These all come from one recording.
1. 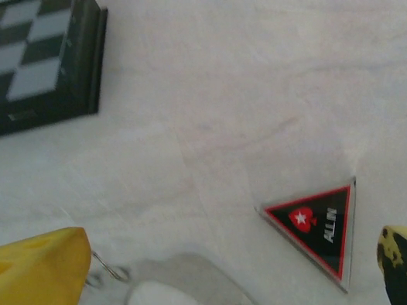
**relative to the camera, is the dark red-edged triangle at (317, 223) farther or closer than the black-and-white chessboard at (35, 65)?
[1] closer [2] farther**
1

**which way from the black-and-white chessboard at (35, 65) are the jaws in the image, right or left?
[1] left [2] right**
2

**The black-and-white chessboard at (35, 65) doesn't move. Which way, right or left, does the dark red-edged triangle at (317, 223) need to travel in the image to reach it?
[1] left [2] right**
1

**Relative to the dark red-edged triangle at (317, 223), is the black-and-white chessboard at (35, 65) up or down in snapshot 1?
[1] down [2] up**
2

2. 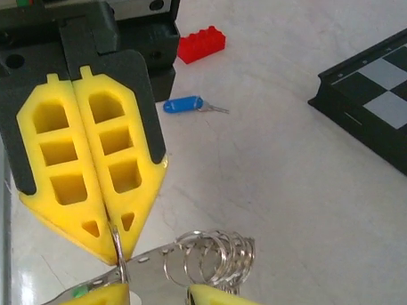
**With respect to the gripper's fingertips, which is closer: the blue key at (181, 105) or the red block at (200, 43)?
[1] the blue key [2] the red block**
1

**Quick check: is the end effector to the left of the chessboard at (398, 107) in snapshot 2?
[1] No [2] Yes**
2

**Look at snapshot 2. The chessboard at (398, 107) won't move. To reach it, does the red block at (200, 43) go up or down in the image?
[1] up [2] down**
2

